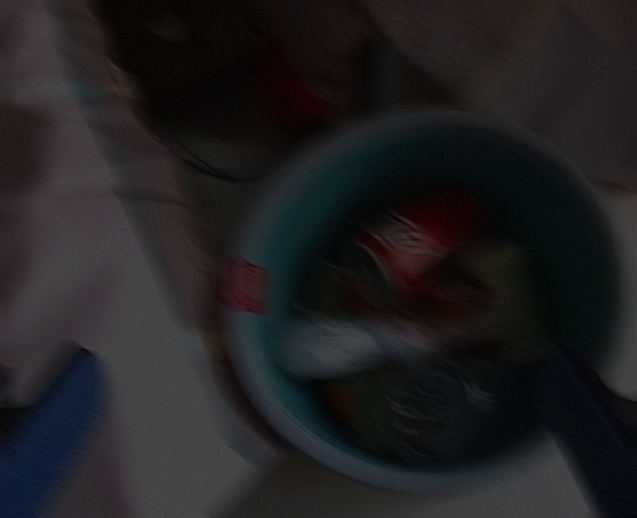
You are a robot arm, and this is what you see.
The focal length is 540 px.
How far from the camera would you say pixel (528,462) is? 24.6cm
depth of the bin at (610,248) 27.8cm
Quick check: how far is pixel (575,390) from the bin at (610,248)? 22.0cm
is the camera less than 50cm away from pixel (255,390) Yes
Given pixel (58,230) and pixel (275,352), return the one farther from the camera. Pixel (275,352)
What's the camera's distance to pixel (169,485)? 22.2cm
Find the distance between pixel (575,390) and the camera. 9.5cm
